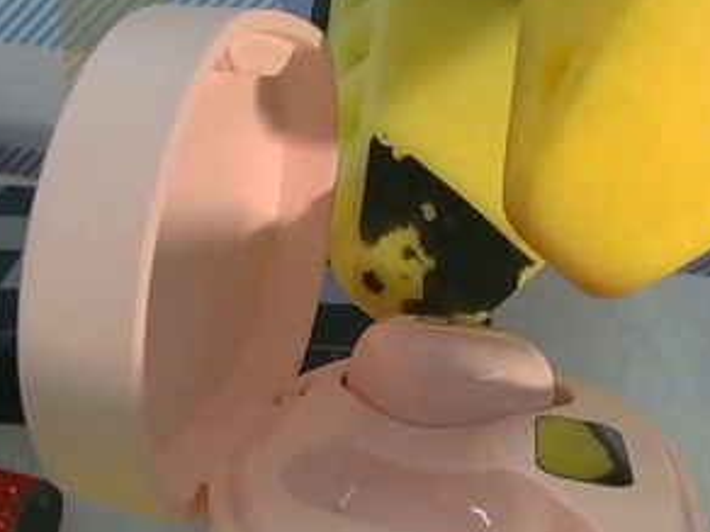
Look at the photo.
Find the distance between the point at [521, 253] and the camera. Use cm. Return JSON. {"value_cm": 11.8}
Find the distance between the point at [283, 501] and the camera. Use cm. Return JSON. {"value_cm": 6.9}
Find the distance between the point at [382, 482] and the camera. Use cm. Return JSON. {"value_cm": 7.5}
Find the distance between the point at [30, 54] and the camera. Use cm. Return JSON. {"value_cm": 76.9}
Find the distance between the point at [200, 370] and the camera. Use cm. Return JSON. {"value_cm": 9.1}
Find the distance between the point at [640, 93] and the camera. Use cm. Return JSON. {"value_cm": 7.7}
